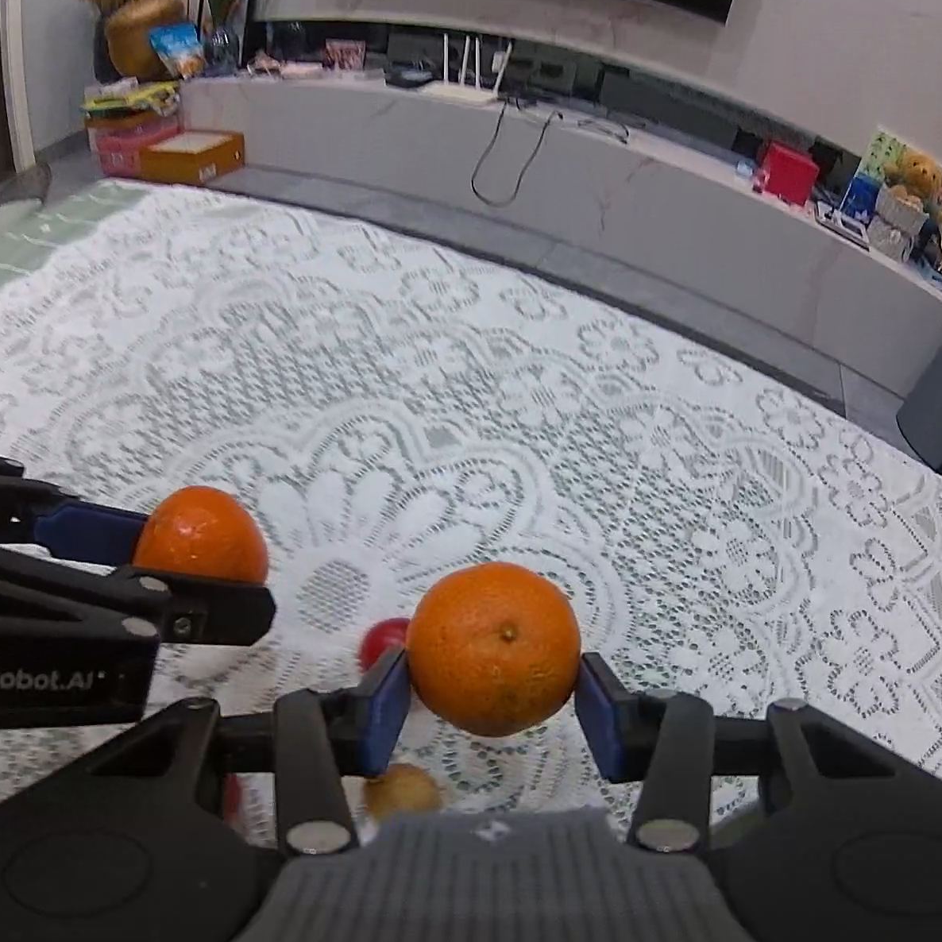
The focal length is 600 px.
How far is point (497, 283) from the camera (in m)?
0.440
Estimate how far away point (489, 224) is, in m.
1.436
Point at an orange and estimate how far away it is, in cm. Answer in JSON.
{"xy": [492, 636], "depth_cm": 13.6}
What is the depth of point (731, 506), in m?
0.328
